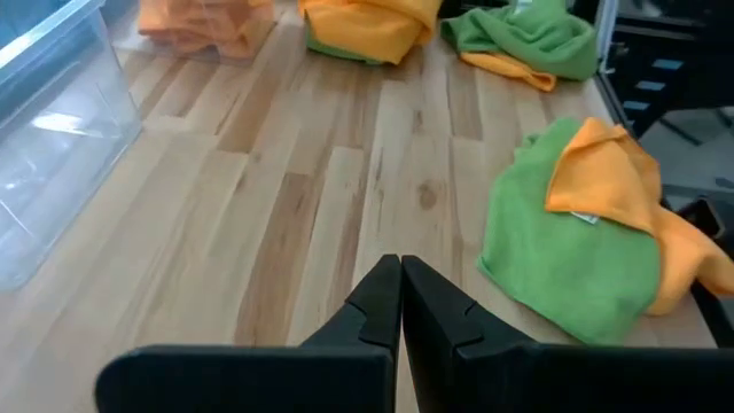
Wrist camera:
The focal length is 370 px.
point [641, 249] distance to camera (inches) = 12.3
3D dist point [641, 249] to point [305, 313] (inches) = 11.3
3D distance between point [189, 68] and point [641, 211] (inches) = 21.6
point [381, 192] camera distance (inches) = 15.4
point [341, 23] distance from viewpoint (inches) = 19.4
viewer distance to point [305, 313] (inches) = 12.0
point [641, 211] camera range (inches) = 13.1
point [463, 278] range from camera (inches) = 13.3
